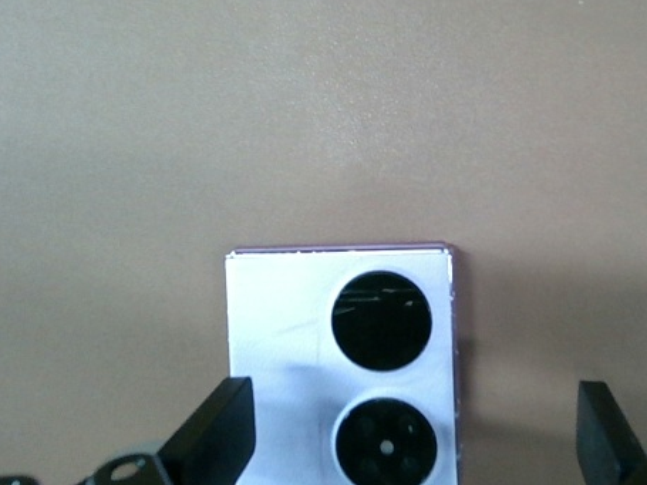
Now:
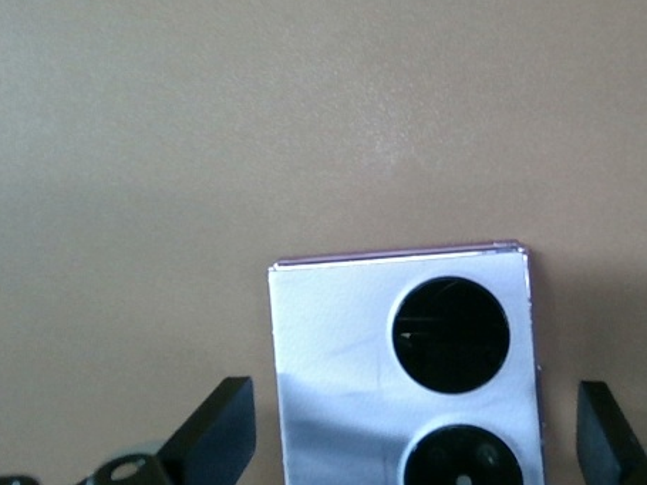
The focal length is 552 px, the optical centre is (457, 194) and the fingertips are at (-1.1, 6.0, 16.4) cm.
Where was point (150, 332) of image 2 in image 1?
[117, 306]
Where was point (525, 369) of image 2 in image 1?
[444, 353]
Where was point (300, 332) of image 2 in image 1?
[251, 313]
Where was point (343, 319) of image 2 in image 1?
[289, 303]
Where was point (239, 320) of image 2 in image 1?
[199, 300]
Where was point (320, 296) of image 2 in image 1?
[270, 282]
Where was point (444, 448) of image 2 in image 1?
[371, 417]
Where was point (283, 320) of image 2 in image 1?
[237, 302]
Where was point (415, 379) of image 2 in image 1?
[349, 357]
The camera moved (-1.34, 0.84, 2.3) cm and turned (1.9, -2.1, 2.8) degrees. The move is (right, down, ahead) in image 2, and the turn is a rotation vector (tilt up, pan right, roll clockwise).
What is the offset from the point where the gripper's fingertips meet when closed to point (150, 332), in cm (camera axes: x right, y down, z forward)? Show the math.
In image 1: (117, 306)
Lens distortion: small
Corrected for the turn = (117, 306) rotated by (-1.9, 2.1, -2.8) degrees = (148, 338)
Disparity in y = 338 - 332 = 6 px, too small to triangulate
Depth ≈ 17.7 cm
Right of the camera ≈ -10.0 cm
Down from the camera ≈ 4.5 cm
Offset = (right, down, depth) - fingertips = (-10.0, 4.5, 17.7) - (-1.1, 6.0, 16.4) = (-8.9, -1.5, 1.3) cm
Between the fingers? no
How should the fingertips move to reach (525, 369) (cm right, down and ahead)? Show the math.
In image 1: (444, 353)
Lens distortion: small
Corrected for the turn = (444, 353) rotated by (-1.9, 2.1, -2.8) degrees = (473, 373)
Disparity in x = 473 - 525 = -52 px
Pixels from centre = 473 - 457 = 16 px
Depth = (focal length · move right - pixels from centre · move ahead) / disparity = (552 · (-1.34) - 16 · 2.3) / (-52) = (-739.68 - 36.8) / (-52) = -776.48 / (-52) = 14.9 cm
Right of the camera = (x - centre x) · depth / focal length = (525 - 457) · 14.9 / 552 = 1.8 cm
Down from the camera = (y - centre y) · depth / focal length = (369 - 194) · 14.9 / 552 = 4.7 cm
Offset = (right, down, depth) - fingertips = (1.8, 4.7, 14.9) - (-1.1, 6.0, 16.4) = (2.9, -1.3, -1.5) cm
Between the fingers? maybe
